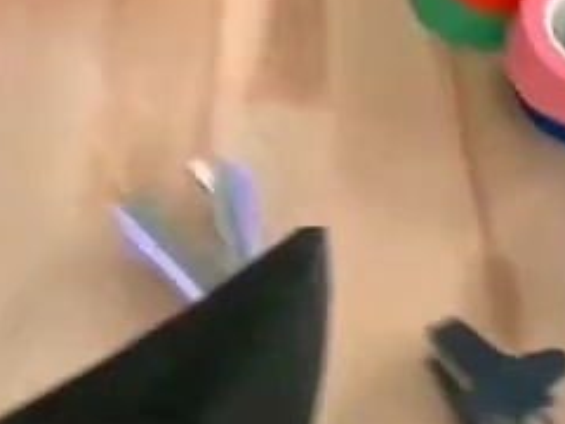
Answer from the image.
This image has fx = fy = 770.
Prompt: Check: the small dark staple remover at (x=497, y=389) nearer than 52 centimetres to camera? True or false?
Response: True.

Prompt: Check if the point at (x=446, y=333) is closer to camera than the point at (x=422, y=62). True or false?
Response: True.

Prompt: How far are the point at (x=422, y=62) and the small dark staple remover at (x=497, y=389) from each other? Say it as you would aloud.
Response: Fourteen centimetres.

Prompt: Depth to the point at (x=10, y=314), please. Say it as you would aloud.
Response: Twenty-six centimetres.

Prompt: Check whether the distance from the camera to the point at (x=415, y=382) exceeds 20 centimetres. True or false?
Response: True.

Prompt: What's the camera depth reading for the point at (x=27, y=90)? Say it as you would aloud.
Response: Thirty centimetres.

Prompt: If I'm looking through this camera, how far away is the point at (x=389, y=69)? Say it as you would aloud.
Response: Thirty-two centimetres.

